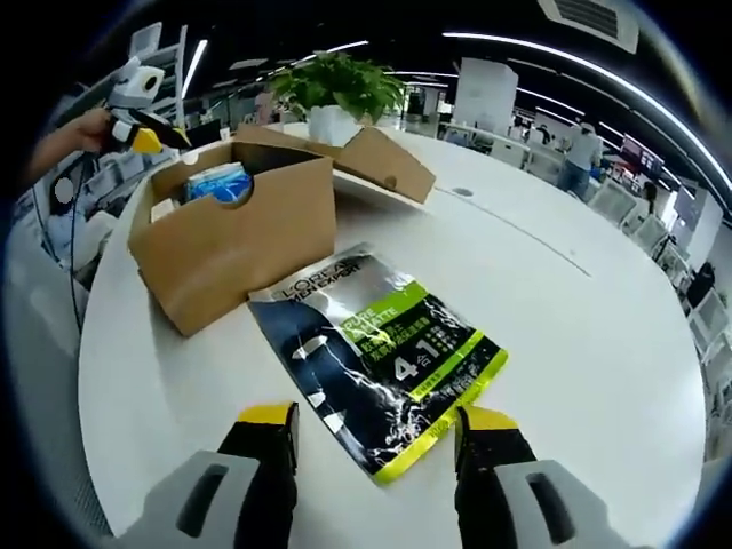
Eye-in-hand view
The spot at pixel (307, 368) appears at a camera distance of 0.135 metres.
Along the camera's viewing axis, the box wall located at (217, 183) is 0.219 metres out.
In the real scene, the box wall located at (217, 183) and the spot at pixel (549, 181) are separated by 3.248 metres, point to point.
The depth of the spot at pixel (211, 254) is 0.129 metres.
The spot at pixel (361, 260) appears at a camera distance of 0.209 metres.
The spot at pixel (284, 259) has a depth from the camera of 0.179 metres.
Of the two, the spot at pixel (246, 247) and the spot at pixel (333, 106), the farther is the spot at pixel (333, 106).
